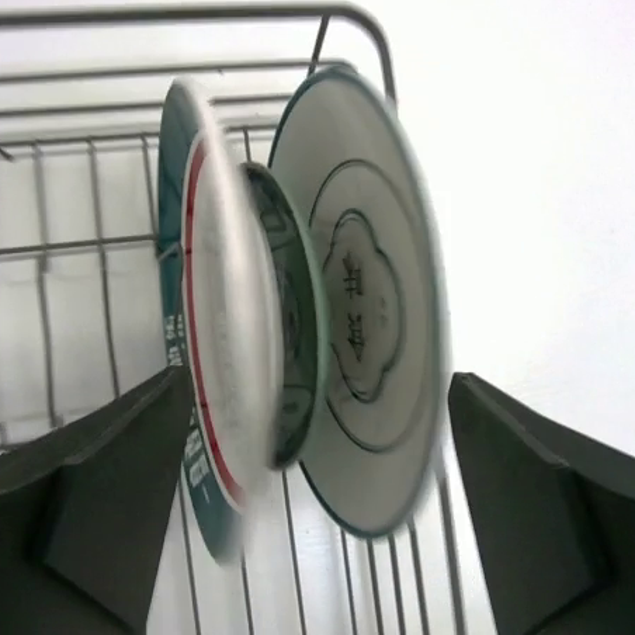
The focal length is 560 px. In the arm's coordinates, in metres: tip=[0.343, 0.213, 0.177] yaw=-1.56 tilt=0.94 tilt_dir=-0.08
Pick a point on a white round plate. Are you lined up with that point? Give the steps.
White round plate: pixel (342, 160)
Where the gripper would land, going straight down: (294, 373)
Gap right in the image ≈ 0.022 m
Gap up in the image ≈ 0.091 m
Image right, in the arm's axes = (cos(yaw), sin(yaw)) = (cos(-1.56), sin(-1.56)) = (0.011, -1.000)
Image up, in the arm's axes = (-sin(yaw), cos(yaw)) = (1.000, 0.011)
Move = gap right * image right + gap up * image up = 0.022 * (0.011, -1.000) + 0.091 * (1.000, 0.011) = (0.091, -0.021) m
Target = tip + move = (0.343, 0.213) + (0.091, -0.021) = (0.434, 0.192) m
Distance to move = sqrt(0.091^2 + (-0.021)^2) = 0.093 m
Lined up (within 0.02 m)? 0.093 >= 0.02, so no
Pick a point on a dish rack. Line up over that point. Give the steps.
Dish rack: pixel (4, 186)
Where the gripper would land, going straight down: (294, 373)
Gap right in the image ≈ -0.162 m
Gap up in the image ≈ 0.107 m
Image right, in the arm's axes = (cos(yaw), sin(yaw)) = (cos(-1.56), sin(-1.56)) = (0.011, -1.000)
Image up, in the arm's axes = (-sin(yaw), cos(yaw)) = (1.000, 0.011)
Move = gap right * image right + gap up * image up = -0.162 * (0.011, -1.000) + 0.107 * (1.000, 0.011) = (0.105, 0.163) m
Target = tip + move = (0.343, 0.213) + (0.105, 0.163) = (0.448, 0.376) m
Distance to move = sqrt(0.105^2 + 0.163^2) = 0.194 m
Lined up to begin with (within 0.02 m)? 0.194 >= 0.02, so no
